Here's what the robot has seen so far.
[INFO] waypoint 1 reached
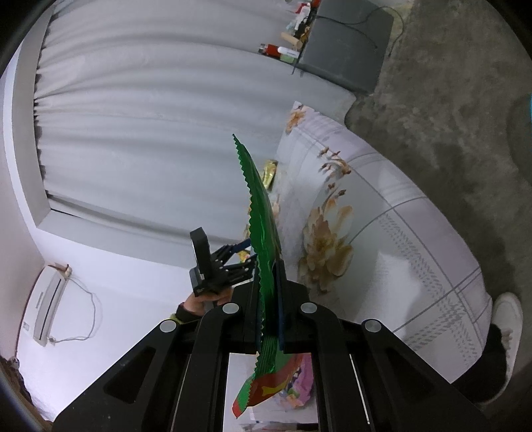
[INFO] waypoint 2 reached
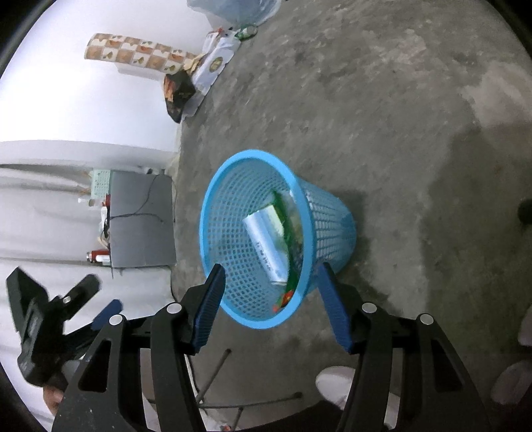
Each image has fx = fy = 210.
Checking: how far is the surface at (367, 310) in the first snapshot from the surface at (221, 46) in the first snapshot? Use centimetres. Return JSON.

{"value_cm": 122.7}

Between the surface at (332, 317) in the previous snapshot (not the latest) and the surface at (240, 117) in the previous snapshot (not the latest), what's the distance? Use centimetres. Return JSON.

{"value_cm": 109.3}

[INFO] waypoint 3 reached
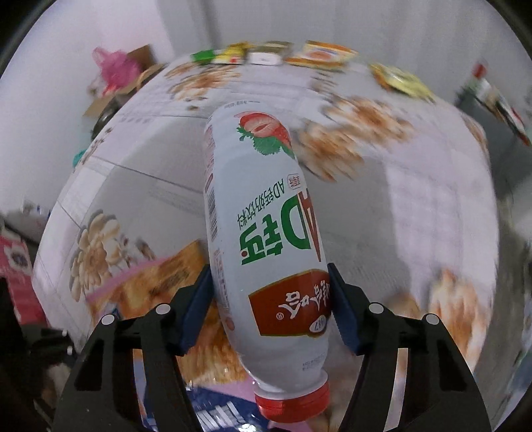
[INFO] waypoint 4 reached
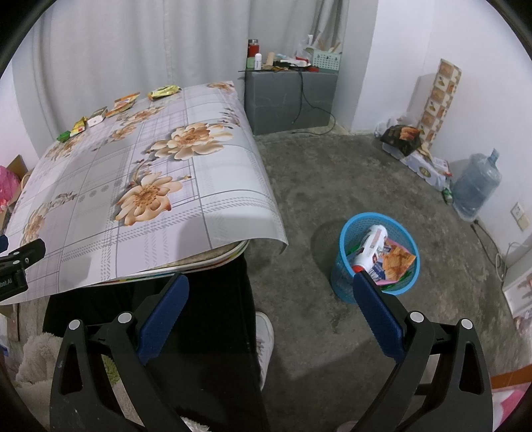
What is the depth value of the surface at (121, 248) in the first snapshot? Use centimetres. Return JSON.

{"value_cm": 126.5}

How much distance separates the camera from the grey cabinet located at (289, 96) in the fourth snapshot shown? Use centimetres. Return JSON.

{"value_cm": 104.5}

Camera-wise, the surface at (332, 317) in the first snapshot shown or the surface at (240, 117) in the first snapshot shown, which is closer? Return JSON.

{"value": "surface at (332, 317) in the first snapshot shown"}

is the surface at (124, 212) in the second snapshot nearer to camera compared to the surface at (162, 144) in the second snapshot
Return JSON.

{"value": true}

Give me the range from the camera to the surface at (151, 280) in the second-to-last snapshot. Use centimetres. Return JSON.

{"value_cm": 13.1}

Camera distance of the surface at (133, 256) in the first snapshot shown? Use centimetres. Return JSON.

{"value_cm": 127.9}

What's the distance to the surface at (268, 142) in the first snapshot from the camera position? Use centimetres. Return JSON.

{"value_cm": 108.9}

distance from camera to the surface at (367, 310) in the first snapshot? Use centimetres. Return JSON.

{"value_cm": 14.7}

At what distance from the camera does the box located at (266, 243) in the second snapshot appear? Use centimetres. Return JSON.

{"value_cm": 31.1}

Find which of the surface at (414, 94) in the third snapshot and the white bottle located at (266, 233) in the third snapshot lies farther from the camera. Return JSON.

{"value": "surface at (414, 94) in the third snapshot"}

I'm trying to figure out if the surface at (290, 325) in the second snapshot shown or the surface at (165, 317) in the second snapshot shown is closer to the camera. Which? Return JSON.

{"value": "surface at (165, 317) in the second snapshot shown"}

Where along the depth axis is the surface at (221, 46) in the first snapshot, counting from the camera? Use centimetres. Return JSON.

{"value_cm": 77.6}

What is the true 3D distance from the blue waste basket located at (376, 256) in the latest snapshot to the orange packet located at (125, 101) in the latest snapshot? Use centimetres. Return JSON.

{"value_cm": 84.4}

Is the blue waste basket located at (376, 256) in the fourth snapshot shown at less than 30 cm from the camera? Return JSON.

{"value": false}

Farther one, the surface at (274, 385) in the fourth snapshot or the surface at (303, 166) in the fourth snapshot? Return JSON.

{"value": "surface at (303, 166) in the fourth snapshot"}

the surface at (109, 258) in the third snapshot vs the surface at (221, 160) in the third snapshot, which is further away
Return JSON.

{"value": "surface at (109, 258) in the third snapshot"}

